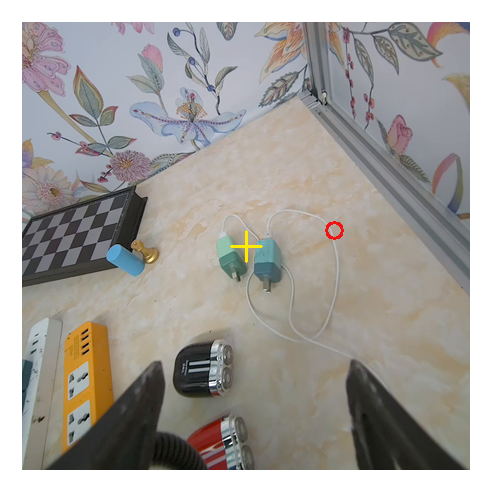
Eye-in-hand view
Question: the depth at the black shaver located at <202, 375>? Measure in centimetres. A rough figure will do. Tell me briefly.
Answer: From the lens, the black shaver located at <202, 375> is about 29 cm away.

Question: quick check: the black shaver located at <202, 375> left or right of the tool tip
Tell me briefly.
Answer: From the hand's current position, the black shaver located at <202, 375> is to the left.

